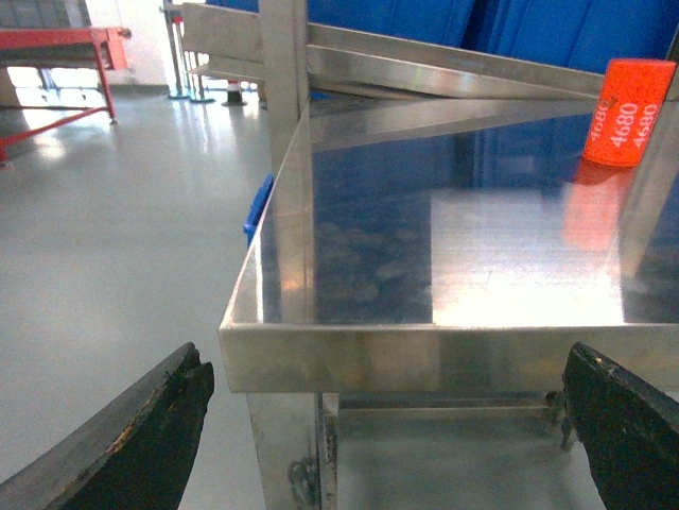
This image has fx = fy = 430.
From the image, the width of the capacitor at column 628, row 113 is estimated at 4.9 cm.
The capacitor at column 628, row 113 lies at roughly 36.1 cm from the camera.
